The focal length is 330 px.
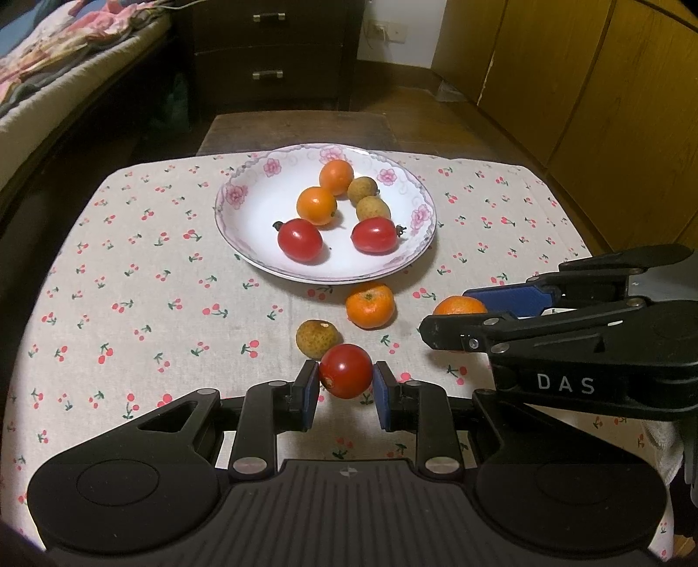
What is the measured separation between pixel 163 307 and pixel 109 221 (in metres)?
0.143

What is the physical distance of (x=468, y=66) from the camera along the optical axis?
94.5 cm

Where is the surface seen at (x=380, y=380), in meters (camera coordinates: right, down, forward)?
(0.012, 0.033, 0.124)

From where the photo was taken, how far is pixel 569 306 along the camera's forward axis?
0.148 m

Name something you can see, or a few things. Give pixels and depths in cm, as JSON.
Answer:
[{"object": "cherry-print cloth", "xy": [131, 271], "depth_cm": 23.3}]

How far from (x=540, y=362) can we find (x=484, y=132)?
1161 mm

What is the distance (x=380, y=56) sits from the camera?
114.4cm

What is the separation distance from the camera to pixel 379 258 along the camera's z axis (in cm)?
25.9

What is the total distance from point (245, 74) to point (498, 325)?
1.030 m

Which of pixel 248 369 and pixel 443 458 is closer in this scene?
pixel 443 458

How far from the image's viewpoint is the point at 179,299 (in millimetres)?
225

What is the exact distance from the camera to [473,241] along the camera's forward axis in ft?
0.980

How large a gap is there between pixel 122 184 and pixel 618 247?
0.927 meters

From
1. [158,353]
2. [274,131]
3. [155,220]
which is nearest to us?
[158,353]

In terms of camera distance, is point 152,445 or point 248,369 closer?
point 152,445

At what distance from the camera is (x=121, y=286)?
22.2 cm

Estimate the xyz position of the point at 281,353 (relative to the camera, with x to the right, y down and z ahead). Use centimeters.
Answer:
(-4.5, 4.0, 21.3)

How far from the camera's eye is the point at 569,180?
668 millimetres
